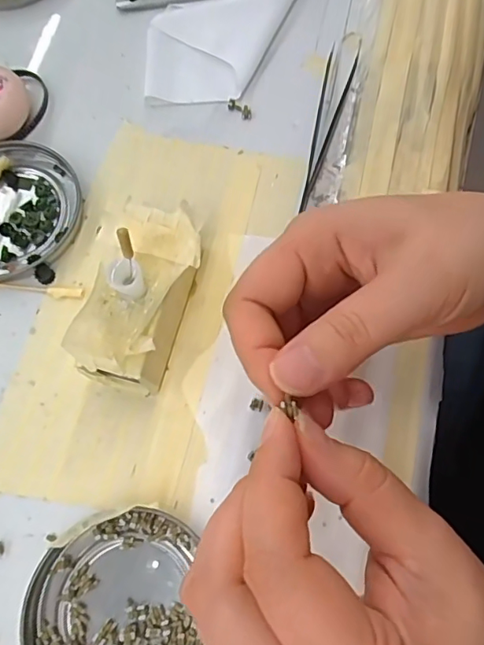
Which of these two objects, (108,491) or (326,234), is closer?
(326,234)

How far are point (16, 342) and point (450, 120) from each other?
0.259 m

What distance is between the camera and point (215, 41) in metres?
0.306

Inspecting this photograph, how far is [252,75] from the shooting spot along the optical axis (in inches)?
11.71

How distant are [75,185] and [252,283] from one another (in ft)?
0.517

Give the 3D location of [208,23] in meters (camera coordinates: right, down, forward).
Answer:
(-0.019, -0.180, 0.310)

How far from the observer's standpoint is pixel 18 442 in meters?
0.254

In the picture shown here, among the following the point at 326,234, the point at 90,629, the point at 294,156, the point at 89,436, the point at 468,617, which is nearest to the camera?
the point at 468,617

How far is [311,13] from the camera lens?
313 millimetres

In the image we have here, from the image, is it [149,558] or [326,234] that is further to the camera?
[149,558]

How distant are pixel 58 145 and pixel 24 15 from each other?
10.2 cm

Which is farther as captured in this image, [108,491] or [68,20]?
[68,20]

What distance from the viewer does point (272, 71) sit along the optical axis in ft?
0.979

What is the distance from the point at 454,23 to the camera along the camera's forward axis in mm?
293

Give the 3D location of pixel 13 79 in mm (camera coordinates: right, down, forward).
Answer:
(-124, -134, 294)

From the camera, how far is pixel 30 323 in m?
0.271

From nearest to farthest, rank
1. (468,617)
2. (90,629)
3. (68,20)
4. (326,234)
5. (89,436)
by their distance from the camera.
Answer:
(468,617) → (326,234) → (90,629) → (89,436) → (68,20)

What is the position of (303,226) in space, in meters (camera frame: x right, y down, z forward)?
(0.022, -0.034, 0.183)

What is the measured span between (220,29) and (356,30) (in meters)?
0.083

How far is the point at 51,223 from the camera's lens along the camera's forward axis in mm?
285

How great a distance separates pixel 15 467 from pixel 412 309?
195 millimetres

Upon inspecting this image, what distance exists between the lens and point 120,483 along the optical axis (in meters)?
0.243

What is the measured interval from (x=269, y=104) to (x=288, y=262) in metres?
0.153
